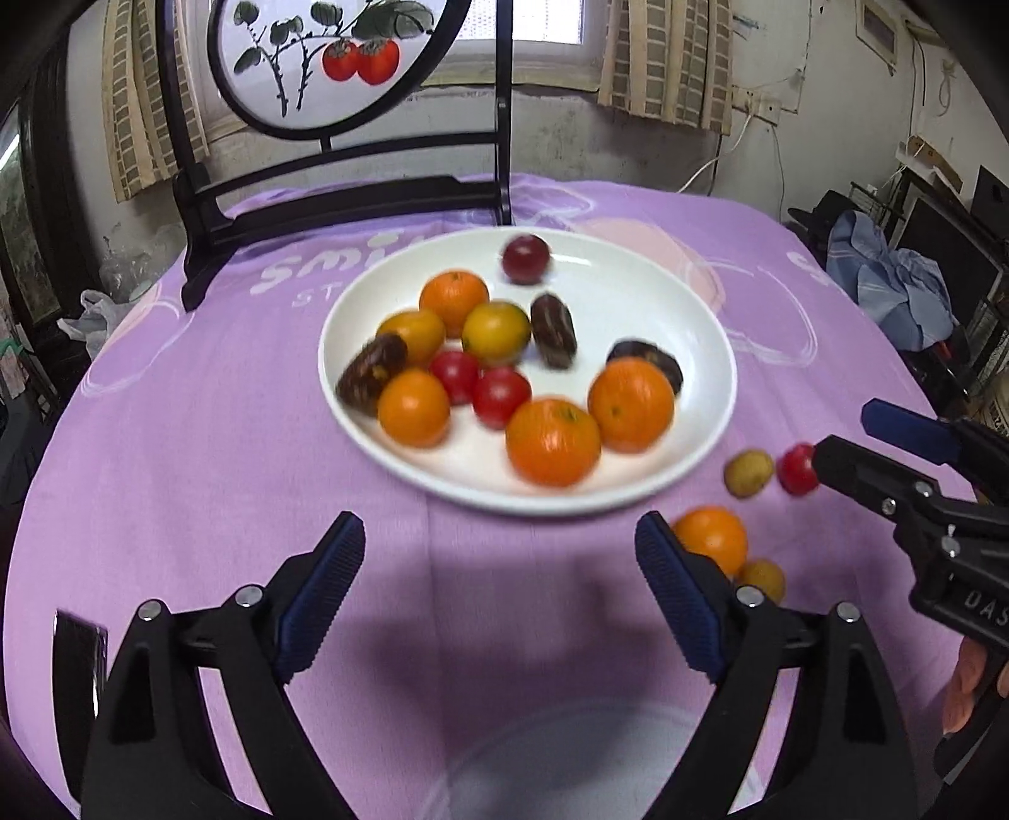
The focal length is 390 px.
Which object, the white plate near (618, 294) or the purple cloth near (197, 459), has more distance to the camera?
The white plate.

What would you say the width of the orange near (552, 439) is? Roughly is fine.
Roughly 42 mm.

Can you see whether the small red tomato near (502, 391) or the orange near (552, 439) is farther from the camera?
The small red tomato.

